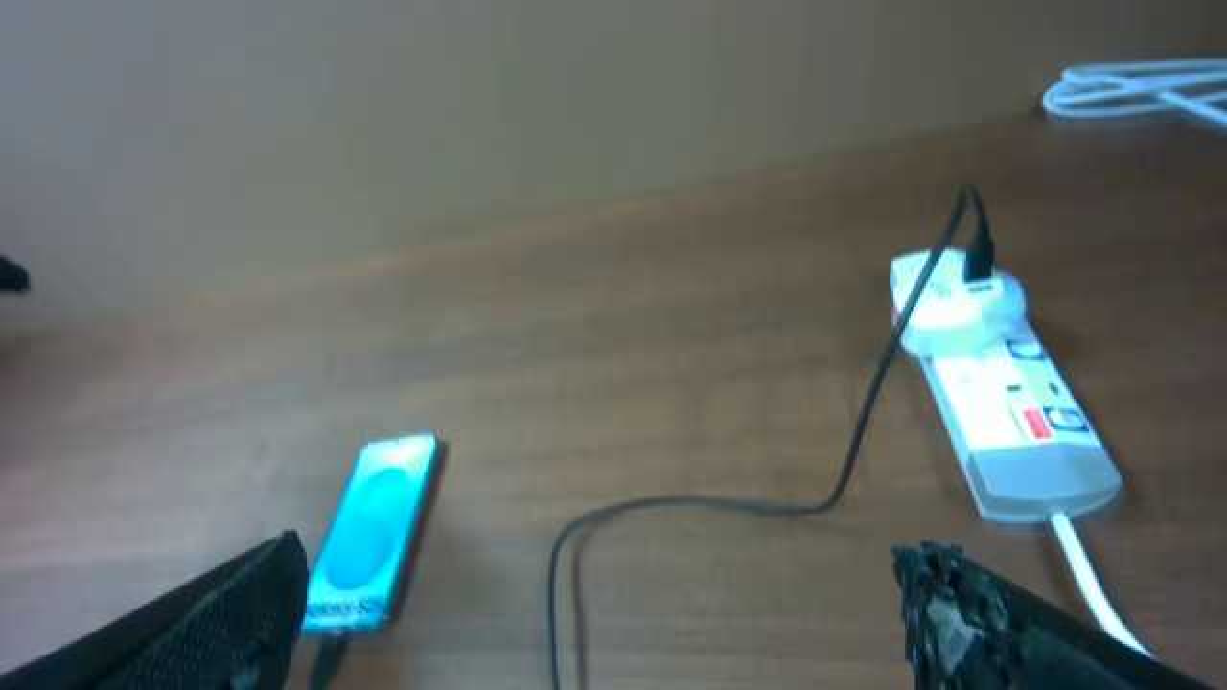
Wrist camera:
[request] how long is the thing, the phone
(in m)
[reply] 0.144 metres
